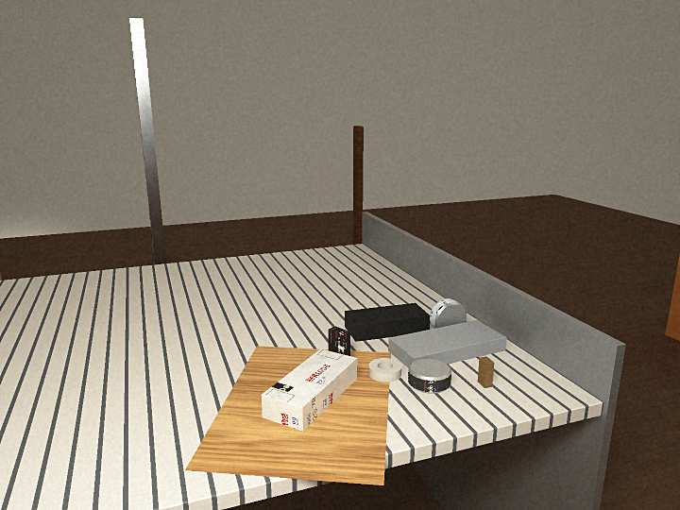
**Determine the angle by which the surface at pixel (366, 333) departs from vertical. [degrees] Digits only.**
0

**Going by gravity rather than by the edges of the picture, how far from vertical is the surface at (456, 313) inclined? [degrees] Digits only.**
0

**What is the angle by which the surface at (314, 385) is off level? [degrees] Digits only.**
0

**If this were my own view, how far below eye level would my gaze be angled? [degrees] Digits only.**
17

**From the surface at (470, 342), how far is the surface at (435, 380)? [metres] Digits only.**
0.189

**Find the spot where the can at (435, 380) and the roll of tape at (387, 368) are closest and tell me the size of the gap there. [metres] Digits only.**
0.018

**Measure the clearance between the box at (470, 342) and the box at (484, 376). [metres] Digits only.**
0.087

